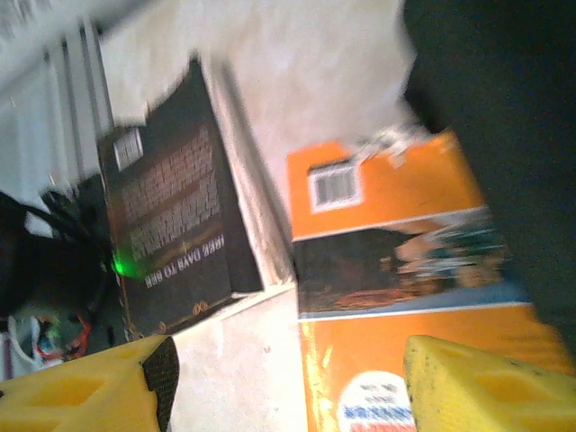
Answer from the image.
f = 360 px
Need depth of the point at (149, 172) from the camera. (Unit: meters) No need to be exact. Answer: 0.30 m
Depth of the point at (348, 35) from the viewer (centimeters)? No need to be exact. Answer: 27 cm
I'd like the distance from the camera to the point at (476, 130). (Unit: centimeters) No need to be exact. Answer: 13 cm
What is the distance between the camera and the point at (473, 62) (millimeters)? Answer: 123 mm
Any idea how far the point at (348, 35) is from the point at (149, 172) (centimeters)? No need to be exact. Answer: 20 cm
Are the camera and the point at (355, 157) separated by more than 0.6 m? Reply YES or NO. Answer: NO
